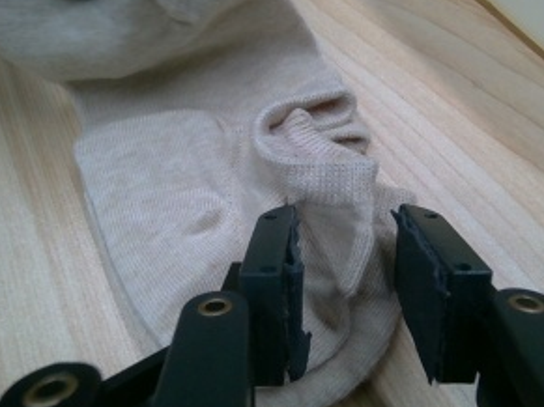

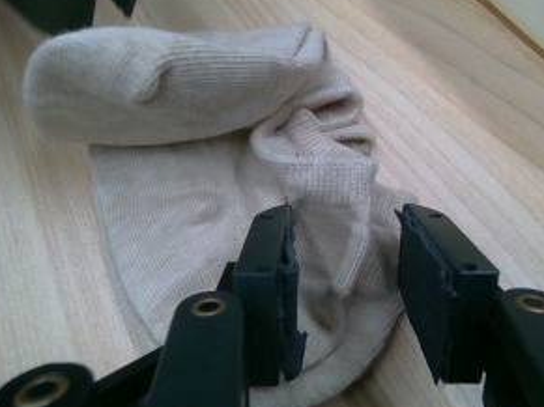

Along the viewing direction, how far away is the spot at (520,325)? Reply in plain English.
I'd say 56 millimetres.
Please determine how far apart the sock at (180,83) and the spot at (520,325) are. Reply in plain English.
They're about 77 millimetres apart.
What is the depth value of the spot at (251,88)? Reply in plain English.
Close to 95 millimetres.
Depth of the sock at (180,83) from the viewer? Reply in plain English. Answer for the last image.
Approximately 87 millimetres.
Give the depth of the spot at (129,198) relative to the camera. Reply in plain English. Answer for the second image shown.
108 millimetres.
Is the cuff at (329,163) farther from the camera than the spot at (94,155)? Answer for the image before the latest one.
No.
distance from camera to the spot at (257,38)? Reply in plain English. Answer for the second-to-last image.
It's roughly 126 millimetres from the lens.
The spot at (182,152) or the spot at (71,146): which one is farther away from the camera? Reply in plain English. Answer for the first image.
The spot at (71,146) is further away.
